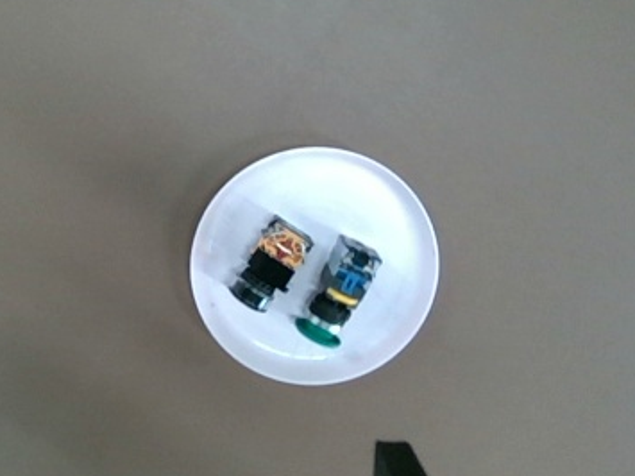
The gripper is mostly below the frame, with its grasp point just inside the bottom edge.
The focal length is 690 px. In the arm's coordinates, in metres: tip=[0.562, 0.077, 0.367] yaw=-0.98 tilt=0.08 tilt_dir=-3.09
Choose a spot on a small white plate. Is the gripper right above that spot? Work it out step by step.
Small white plate: pixel (331, 192)
Where the gripper would land: (223, 195)
Error right in the image ≈ 0.081 m
Error up in the image ≈ 0.001 m
Image right, in the arm's axes = (cos(yaw), sin(yaw)) = (cos(-0.98), sin(-0.98)) = (0.557, -0.830)
Image up, in the arm's axes = (-sin(yaw), cos(yaw)) = (0.830, 0.557)
Move = error right × image right + error up × image up = 0.081 × (0.557, -0.830) + 0.001 × (0.830, 0.557) = (0.046, -0.067) m
New position = tip + move = (0.562, 0.077) + (0.046, -0.067) = (0.608, 0.010) m
Distance to move = √(0.046² + (-0.067)²) = 0.081 m
Lined up (within 0.02 m)? 0.081 ≥ 0.02, so no
